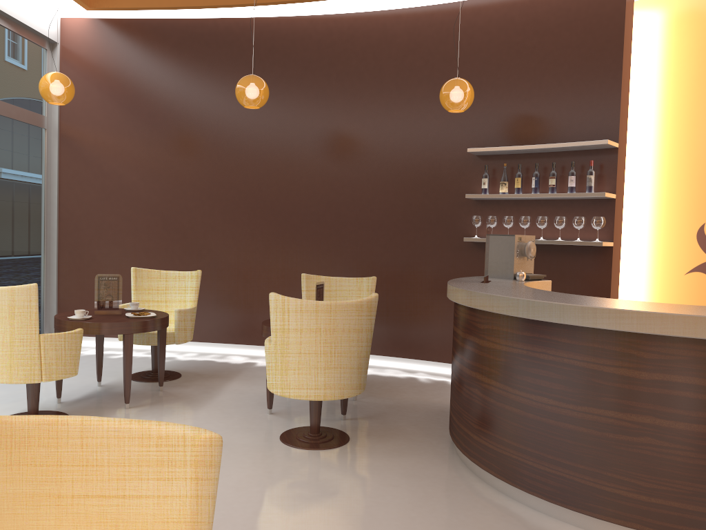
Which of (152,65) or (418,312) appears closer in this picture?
(418,312)

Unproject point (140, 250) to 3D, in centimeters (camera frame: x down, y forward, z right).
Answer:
(-17, 713, -247)

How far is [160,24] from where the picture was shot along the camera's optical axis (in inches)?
275

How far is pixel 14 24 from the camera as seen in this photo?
6.37 metres

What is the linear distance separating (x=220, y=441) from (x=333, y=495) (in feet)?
7.66

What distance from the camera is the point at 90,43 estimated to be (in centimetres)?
707

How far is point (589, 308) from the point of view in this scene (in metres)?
2.87

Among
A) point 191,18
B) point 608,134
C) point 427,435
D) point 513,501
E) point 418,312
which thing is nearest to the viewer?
point 513,501

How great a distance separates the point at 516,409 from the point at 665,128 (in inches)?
154

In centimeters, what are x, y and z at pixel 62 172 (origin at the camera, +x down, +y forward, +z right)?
(-109, 716, -340)

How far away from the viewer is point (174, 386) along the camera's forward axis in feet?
17.9

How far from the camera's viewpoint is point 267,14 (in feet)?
22.9

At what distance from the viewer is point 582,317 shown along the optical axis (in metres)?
2.89

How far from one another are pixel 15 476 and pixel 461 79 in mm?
4708

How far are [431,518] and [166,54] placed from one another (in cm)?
596

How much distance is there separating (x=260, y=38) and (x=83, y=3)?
77.7 inches

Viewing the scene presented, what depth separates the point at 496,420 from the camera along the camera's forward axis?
3.37 meters

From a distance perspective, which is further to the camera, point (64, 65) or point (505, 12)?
point (64, 65)

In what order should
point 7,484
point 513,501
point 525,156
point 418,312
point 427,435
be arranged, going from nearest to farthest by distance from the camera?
point 7,484
point 513,501
point 427,435
point 525,156
point 418,312

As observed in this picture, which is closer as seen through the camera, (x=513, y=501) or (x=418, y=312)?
(x=513, y=501)

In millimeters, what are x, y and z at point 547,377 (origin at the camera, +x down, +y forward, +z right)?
(568, 3080, 978)

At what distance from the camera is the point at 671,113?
5.77 m

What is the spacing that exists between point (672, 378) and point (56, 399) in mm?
4347
